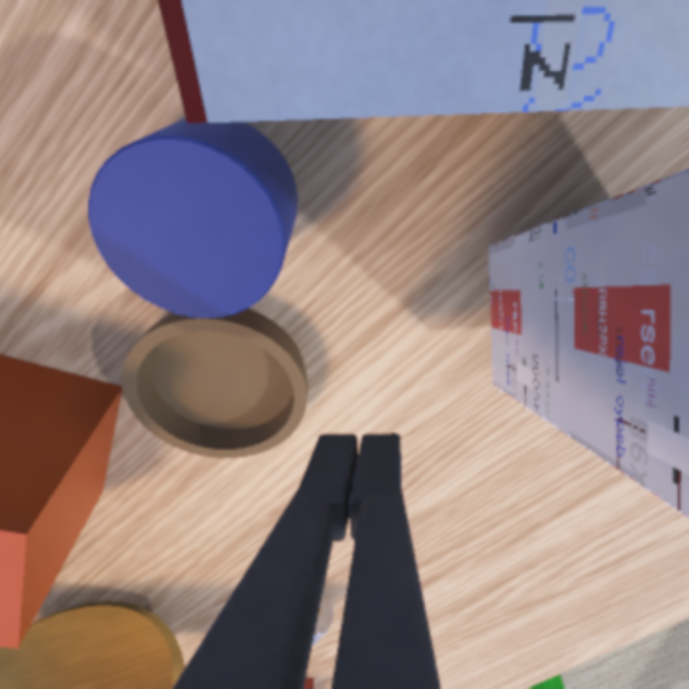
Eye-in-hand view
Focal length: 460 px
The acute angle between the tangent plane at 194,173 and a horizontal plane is 0°.
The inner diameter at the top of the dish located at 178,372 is 1.7 inches.
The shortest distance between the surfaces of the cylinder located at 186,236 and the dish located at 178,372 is 0.4 inches.
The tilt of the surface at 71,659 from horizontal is 90°.
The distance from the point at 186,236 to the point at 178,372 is 2.5 inches.
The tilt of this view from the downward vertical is 33°.
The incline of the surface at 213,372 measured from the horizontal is 0°.
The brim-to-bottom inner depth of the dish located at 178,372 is 0.3 inches.
